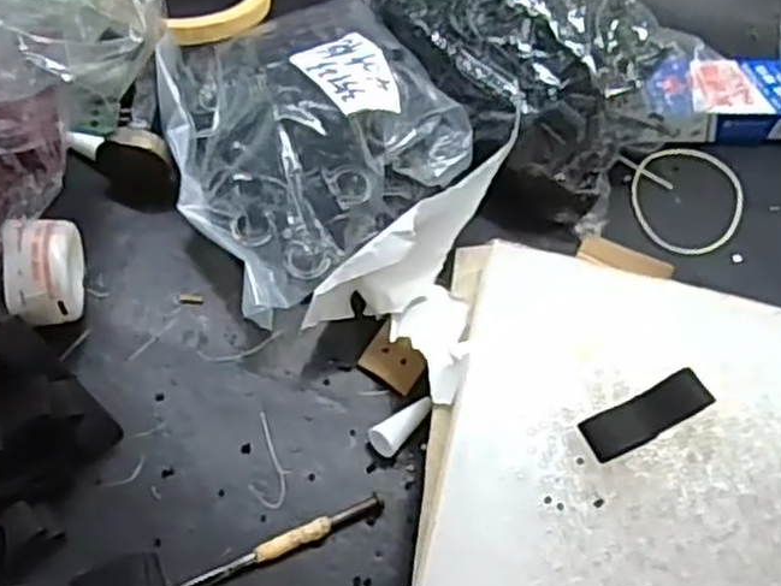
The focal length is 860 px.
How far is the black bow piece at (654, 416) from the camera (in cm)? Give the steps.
Endpoints: (588, 446), (704, 385)
Physical size ≈ 5.2 cm
Size in the image = sqrt((704 - 588)^2 + (446 - 385)^2) = 131 px
Distance = focal length * physical size / size in the image = 860 * 5.2 / 131 = 34.1 cm
